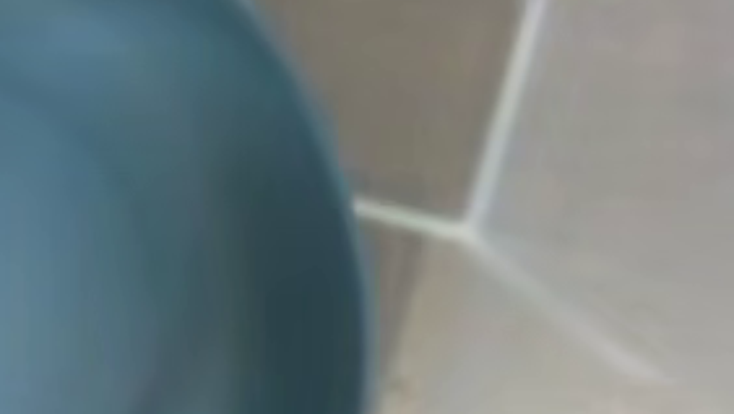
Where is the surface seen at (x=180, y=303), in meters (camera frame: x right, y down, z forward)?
(-0.047, 0.024, 0.209)

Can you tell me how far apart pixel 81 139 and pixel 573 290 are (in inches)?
5.11

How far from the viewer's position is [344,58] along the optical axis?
0.21 m

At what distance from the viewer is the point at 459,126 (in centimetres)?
21.8

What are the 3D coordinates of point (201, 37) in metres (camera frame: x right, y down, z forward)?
(-0.041, -0.042, 0.204)

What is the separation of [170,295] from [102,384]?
1.13 inches

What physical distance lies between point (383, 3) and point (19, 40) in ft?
0.30

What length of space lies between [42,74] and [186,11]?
0.04 m

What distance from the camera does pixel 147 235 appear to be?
20.6 centimetres

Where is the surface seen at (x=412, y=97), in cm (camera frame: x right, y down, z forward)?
(1.1, -2.8, 21.5)

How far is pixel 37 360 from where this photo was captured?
8.09 inches

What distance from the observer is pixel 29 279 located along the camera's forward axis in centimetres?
20.3

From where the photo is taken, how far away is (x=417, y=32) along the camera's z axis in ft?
0.70

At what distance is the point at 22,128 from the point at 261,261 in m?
0.07

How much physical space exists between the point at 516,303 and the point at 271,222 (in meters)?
0.07

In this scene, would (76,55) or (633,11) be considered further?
(633,11)

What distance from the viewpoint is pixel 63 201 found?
0.20 metres

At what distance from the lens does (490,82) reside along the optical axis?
0.22 meters

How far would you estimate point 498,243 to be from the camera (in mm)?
221
